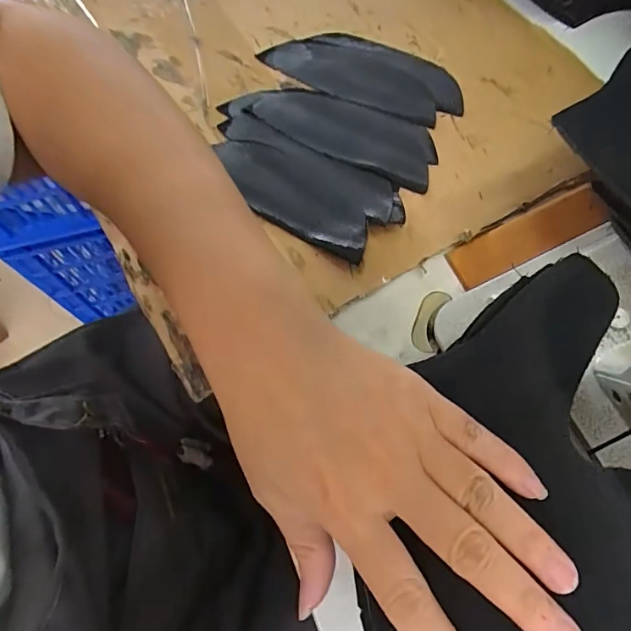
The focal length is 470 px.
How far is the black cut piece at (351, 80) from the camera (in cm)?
34.5
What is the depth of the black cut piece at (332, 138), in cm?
32.2
